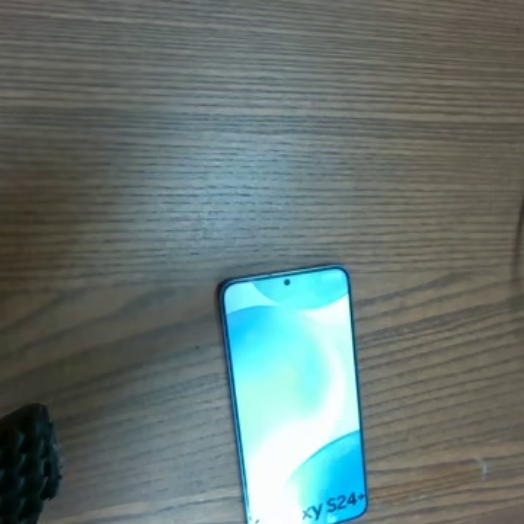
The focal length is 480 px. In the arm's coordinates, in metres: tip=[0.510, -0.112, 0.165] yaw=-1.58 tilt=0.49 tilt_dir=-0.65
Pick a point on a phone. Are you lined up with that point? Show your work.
Phone: at (287, 312)
Where the gripper would land: (187, 303)
Offset right in the picture ≈ 0.054 m
Offset up in the picture ≈ -0.006 m
Picture right, in the arm's axes = (cos(yaw), sin(yaw)) = (cos(-1.58), sin(-1.58)) = (-0.009, -1.000)
Picture up, in the arm's axes = (-sin(yaw), cos(yaw)) = (1.000, -0.009)
Move = offset right * picture right + offset up * picture up = 0.054 * (-0.009, -1.000) + (-0.006) * (1.000, -0.009) = (-0.006, -0.054) m
Goal = tip + move = (0.510, -0.112) + (-0.006, -0.054) = (0.504, -0.166) m
Length of the move = sqrt((-0.006)^2 + (-0.054)^2) = 0.054 m
Lined up (within 0.02 m)? 0.054 >= 0.02, so no
